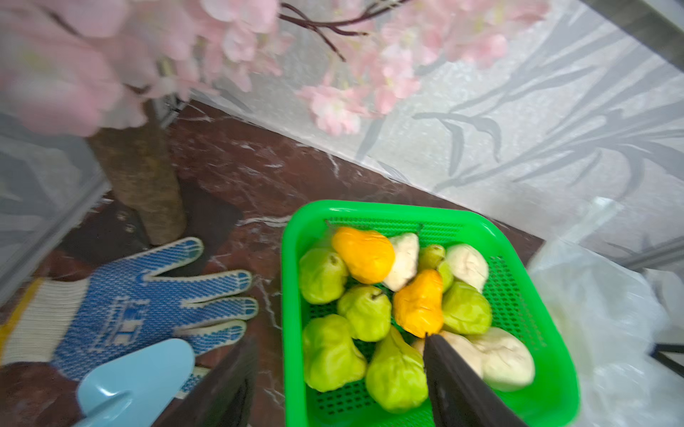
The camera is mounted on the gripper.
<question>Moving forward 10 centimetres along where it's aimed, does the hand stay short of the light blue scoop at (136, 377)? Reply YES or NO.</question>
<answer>NO</answer>
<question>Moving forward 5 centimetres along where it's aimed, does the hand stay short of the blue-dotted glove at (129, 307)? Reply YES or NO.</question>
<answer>YES</answer>
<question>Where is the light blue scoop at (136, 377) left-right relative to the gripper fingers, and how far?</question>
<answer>Left 196 millimetres</answer>
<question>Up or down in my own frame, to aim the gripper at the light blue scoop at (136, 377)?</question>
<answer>Down</answer>
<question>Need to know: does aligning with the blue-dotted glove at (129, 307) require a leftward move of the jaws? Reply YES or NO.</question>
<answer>YES</answer>
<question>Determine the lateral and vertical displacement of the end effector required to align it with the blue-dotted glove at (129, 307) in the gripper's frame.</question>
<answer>Left 231 millimetres, down 117 millimetres</answer>
